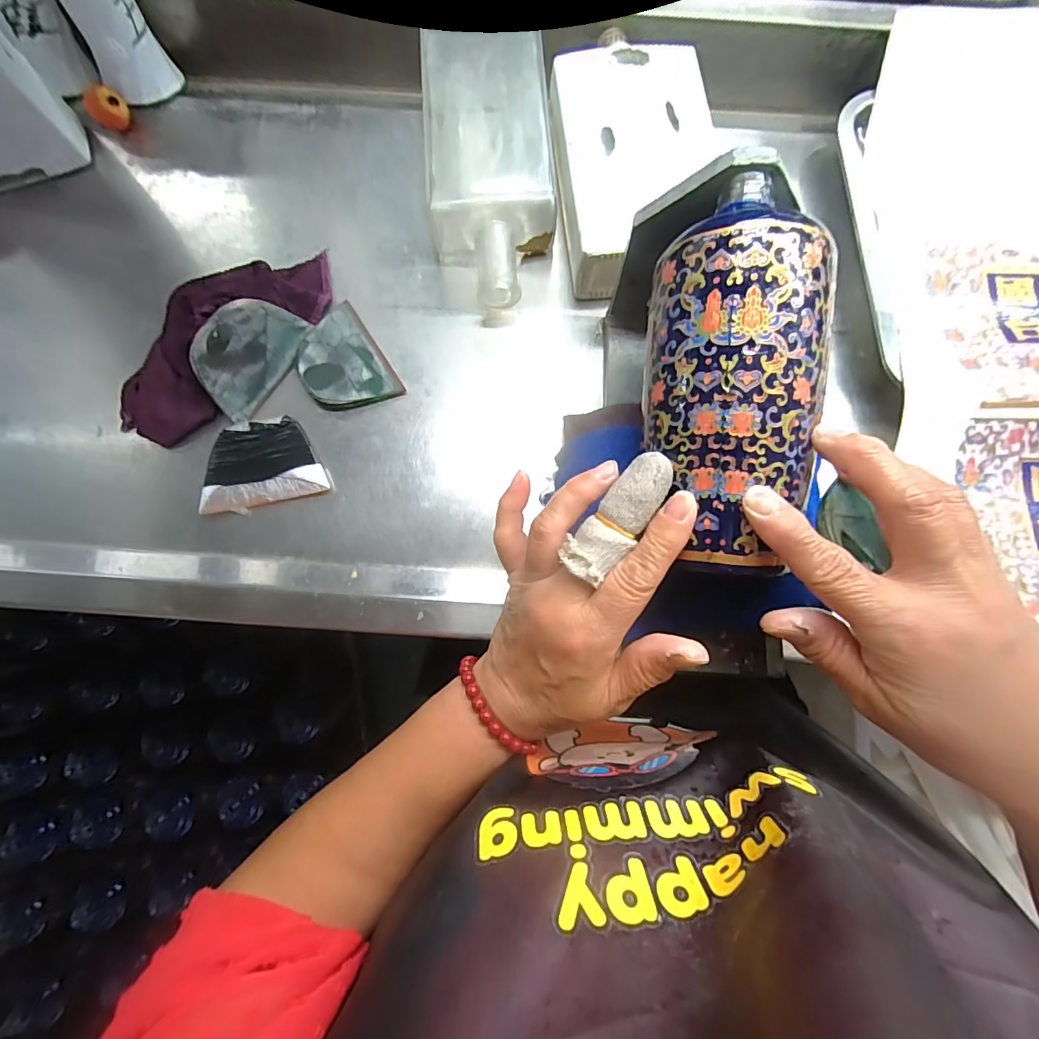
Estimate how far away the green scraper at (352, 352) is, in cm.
34.4
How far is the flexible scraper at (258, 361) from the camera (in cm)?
33.4
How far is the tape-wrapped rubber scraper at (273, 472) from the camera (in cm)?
33.1
